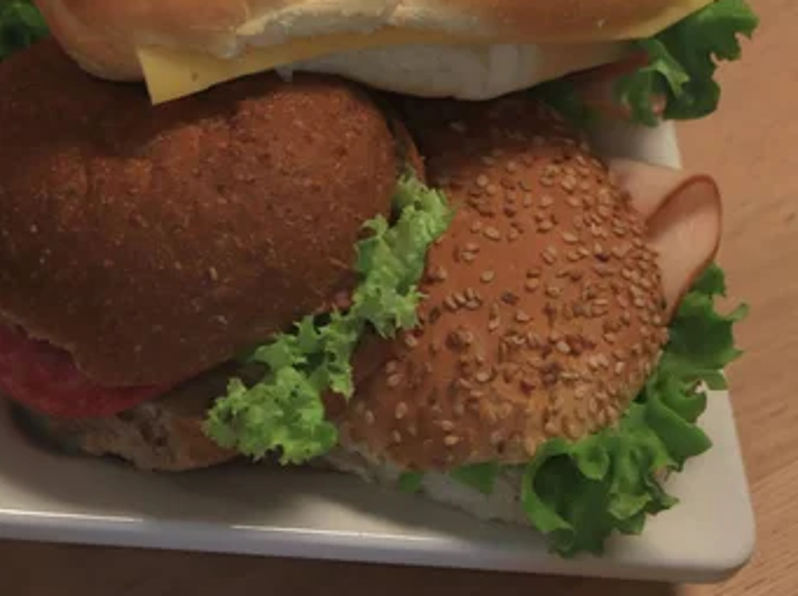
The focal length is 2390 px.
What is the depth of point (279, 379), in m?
0.440
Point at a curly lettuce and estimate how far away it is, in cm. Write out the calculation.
Pixel: (635, 442)
Edge pixels: (548, 541), (745, 307)
Span in pixels = sqrt((745 - 548)^2 + (541 - 307)^2) = 306 px
True span: about 5.8 cm
Distance = focal length * true span / span in pixels = 2390 * 5.8 / 306 = 45.3 cm
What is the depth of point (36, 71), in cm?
45.9
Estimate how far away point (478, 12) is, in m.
0.450
